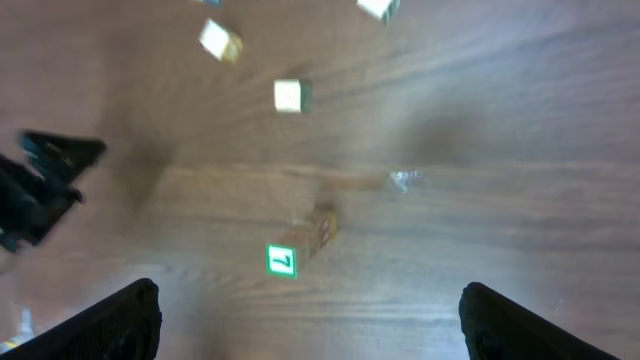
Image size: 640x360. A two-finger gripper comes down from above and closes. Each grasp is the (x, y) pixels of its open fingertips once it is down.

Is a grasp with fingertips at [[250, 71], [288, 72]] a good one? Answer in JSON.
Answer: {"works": false, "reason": "misses"}

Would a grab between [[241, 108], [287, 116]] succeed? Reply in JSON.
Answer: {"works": false, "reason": "finger_hits_object"}

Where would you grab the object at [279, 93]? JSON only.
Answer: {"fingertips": [[286, 122], [312, 71]]}

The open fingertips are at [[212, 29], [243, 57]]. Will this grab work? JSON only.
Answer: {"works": true}

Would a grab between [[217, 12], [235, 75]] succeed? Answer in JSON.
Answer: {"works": true}

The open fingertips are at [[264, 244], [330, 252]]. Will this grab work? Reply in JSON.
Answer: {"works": true}

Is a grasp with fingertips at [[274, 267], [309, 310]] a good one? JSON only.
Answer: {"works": false, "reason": "slips"}

